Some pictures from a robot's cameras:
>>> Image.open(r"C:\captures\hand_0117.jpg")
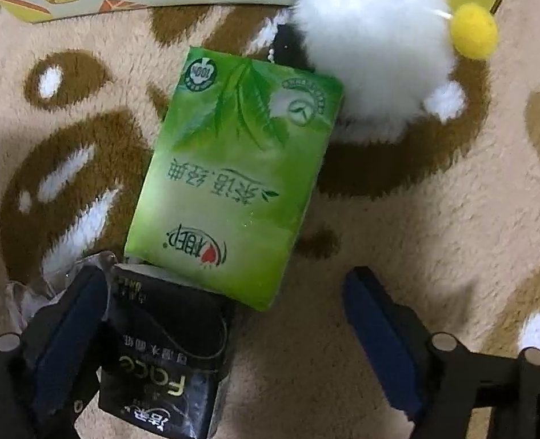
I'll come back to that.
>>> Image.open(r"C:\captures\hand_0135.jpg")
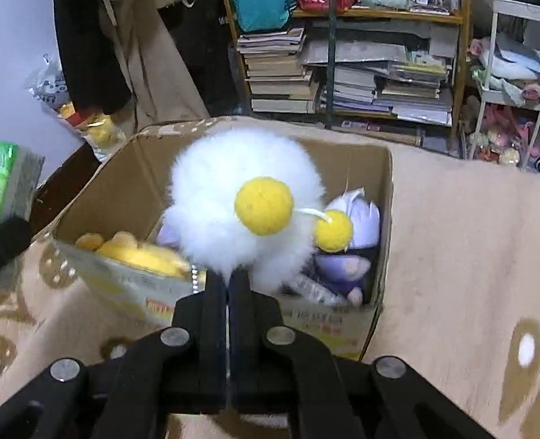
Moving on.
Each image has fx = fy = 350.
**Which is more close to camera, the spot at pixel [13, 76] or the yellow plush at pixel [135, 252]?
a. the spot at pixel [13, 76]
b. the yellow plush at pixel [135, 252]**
b

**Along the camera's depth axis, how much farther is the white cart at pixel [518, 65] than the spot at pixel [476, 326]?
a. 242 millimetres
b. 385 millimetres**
b

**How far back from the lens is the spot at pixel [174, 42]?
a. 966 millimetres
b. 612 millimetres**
a

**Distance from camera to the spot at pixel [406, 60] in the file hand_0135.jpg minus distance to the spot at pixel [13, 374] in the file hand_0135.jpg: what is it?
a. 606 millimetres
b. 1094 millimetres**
a

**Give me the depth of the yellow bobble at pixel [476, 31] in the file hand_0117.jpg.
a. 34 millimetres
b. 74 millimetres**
b

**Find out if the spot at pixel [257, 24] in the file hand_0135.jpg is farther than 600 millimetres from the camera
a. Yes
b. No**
a

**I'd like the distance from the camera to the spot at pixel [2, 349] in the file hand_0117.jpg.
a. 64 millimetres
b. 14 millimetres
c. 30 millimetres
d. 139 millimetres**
a

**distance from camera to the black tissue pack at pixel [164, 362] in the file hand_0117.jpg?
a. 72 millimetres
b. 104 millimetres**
b

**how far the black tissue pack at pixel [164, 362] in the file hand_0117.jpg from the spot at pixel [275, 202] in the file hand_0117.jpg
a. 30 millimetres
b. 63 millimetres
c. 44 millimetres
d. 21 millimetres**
b

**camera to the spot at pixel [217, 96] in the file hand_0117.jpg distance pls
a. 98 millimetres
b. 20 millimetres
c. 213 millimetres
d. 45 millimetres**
a

